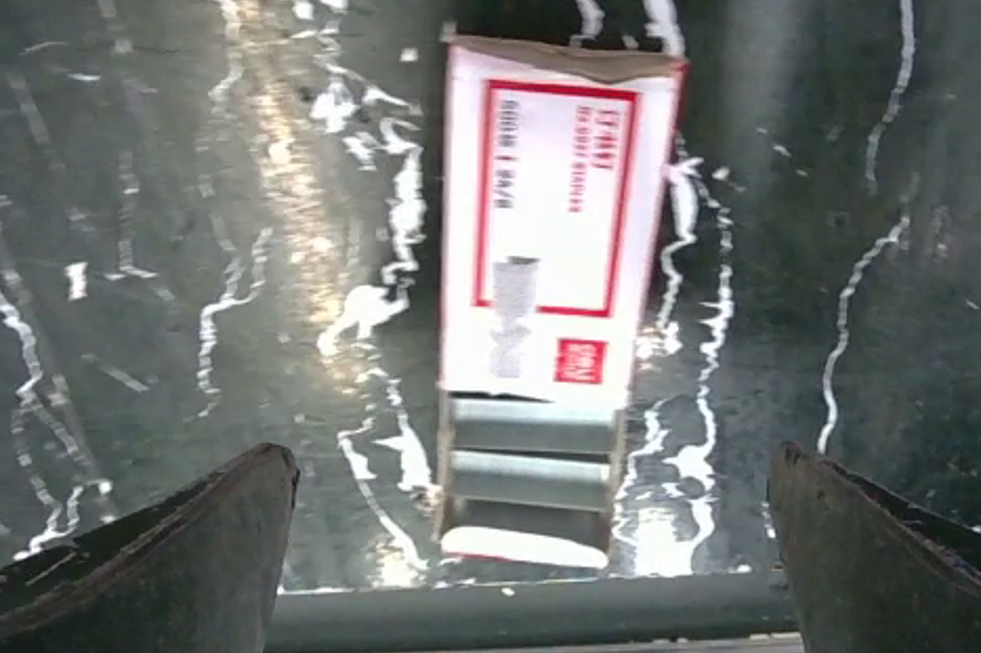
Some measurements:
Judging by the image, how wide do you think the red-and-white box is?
around 3.9 cm
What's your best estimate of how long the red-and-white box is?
around 6.7 cm
